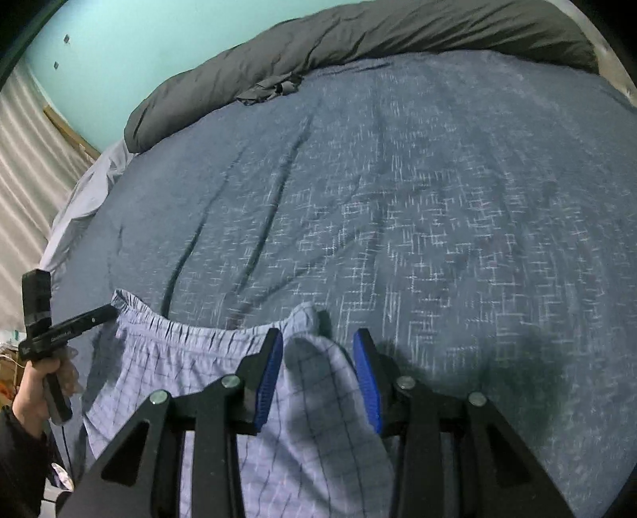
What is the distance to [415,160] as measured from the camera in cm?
20.3

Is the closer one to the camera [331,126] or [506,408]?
[506,408]

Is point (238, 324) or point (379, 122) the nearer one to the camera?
point (238, 324)

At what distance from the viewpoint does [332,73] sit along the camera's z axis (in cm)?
43.4

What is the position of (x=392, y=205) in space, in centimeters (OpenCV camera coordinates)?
(6.0, -5.7, 18.8)

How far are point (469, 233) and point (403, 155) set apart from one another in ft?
0.366

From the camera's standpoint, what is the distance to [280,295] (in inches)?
7.31

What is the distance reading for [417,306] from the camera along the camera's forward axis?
0.476ft

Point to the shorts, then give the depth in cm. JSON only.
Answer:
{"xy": [191, 371], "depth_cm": 17.1}

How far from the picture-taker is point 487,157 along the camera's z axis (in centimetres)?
17.4

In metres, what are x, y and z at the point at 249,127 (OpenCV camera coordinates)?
(-0.135, -0.289, 0.406)

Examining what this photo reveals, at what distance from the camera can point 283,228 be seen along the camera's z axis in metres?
0.221

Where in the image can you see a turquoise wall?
(139,48)

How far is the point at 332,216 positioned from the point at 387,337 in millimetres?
111

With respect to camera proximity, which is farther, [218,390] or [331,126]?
[331,126]

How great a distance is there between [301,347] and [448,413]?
0.098 meters

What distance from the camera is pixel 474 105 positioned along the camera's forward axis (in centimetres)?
21.9

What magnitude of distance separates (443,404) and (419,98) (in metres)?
0.372

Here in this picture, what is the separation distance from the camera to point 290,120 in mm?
356
